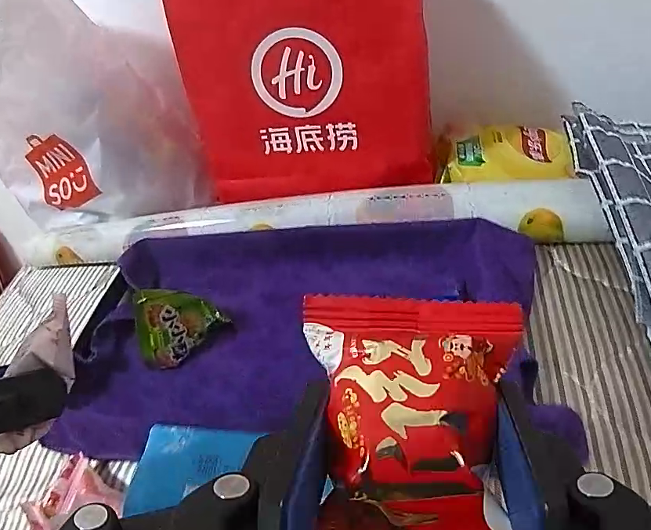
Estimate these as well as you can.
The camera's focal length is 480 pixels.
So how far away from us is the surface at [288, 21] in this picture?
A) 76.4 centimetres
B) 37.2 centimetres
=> B) 37.2 centimetres
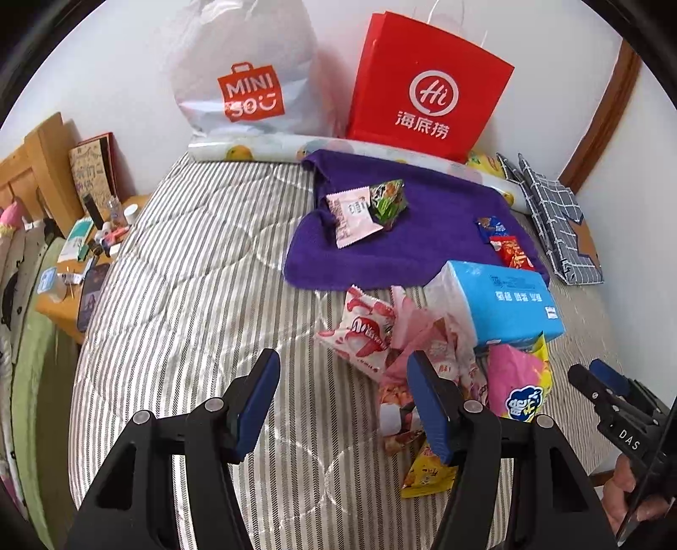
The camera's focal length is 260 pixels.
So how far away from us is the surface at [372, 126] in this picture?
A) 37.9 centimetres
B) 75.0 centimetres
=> A) 37.9 centimetres
